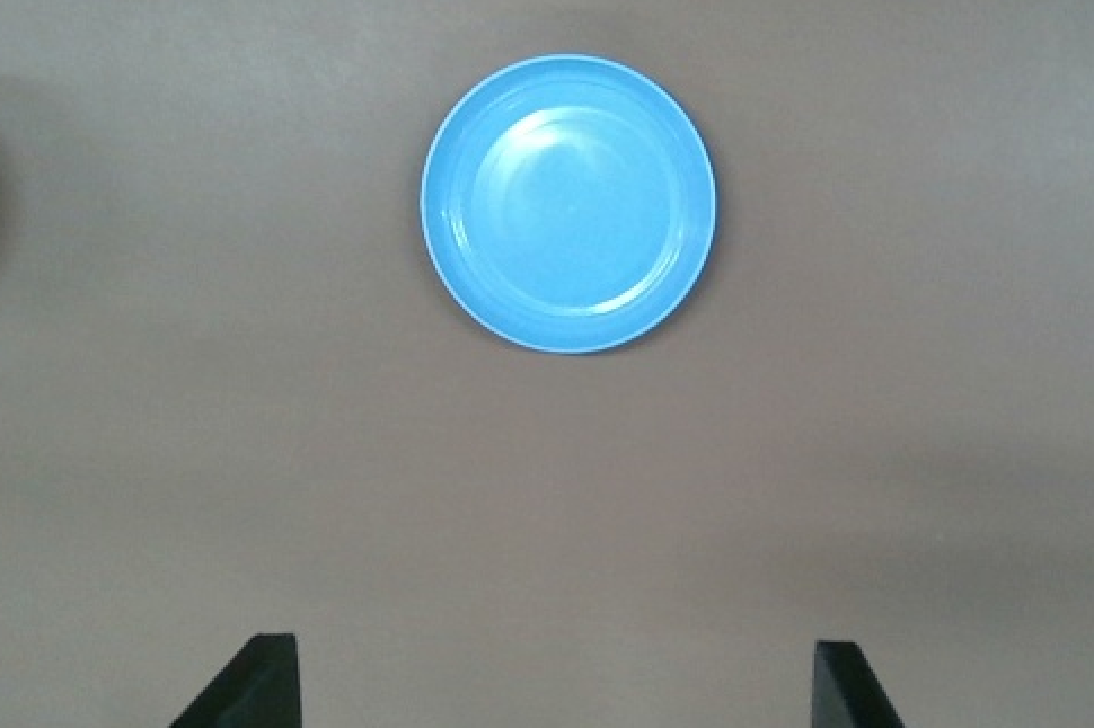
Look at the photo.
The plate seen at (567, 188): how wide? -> 7.8 inches.
